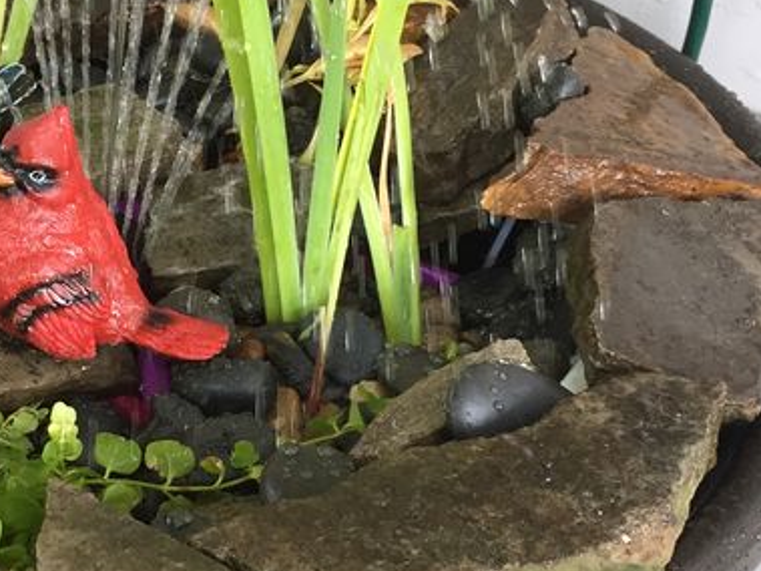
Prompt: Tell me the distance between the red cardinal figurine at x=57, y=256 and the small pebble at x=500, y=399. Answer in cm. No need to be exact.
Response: 16

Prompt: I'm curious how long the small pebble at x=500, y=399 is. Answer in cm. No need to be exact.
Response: 4

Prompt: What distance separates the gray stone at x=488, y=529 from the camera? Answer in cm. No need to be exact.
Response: 71

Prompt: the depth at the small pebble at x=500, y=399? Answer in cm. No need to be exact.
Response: 77

